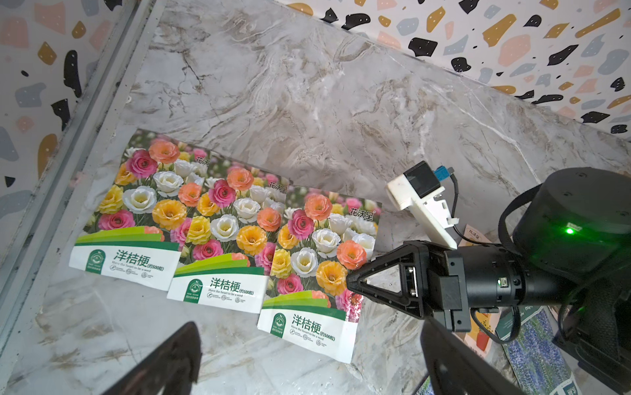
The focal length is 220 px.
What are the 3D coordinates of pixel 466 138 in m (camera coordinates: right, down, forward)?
(0.310, -0.126, 0.443)

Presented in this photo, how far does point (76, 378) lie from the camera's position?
0.22 m

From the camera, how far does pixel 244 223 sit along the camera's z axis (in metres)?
0.30

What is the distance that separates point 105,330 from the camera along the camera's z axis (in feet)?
0.78

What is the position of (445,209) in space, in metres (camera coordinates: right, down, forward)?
(0.137, 0.004, 0.225)

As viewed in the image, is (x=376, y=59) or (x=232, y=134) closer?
(x=232, y=134)

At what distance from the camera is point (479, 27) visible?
0.41 m

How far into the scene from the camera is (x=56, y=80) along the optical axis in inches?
11.64

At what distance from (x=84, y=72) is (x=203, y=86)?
15.9 cm

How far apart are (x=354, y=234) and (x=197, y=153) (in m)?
0.23

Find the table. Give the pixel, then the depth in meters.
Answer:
(307, 102), 0.370 meters

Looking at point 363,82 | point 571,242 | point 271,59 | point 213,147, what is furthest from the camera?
point 363,82

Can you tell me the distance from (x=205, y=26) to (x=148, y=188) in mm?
264

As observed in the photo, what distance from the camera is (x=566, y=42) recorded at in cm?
41.3

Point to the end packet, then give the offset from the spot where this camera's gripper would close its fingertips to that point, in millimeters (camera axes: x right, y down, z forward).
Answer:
(317, 239), offset (7, -11, 180)

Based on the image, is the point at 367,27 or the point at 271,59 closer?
the point at 271,59

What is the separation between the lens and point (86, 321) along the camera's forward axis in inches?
9.25

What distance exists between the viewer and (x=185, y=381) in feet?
0.27

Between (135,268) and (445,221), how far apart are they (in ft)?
1.12
